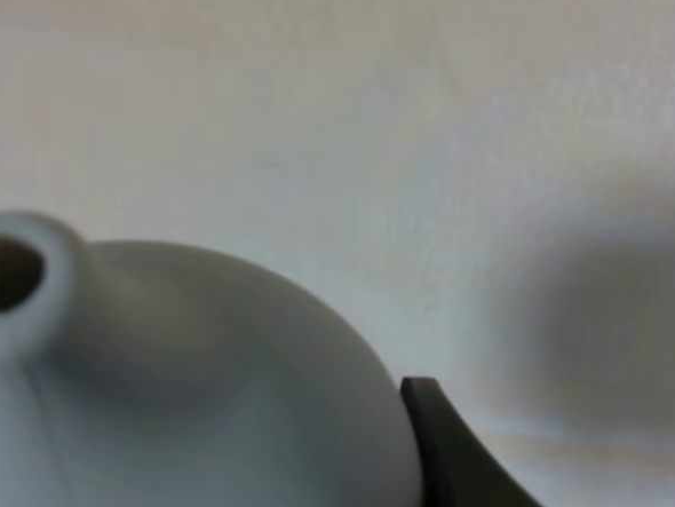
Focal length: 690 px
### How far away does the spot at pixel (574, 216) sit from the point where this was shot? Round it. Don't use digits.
Twenty-three centimetres.

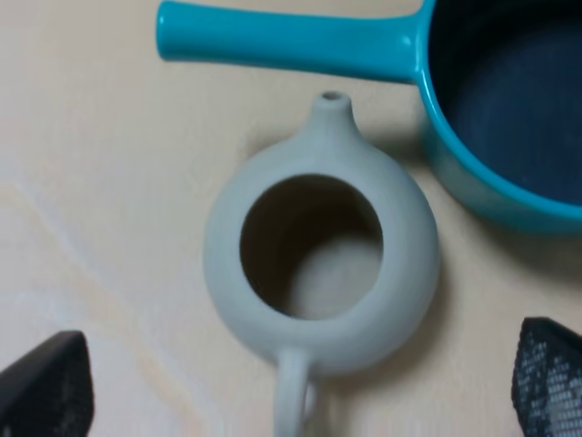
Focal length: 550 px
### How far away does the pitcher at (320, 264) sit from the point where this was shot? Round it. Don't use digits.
Twenty-two centimetres.

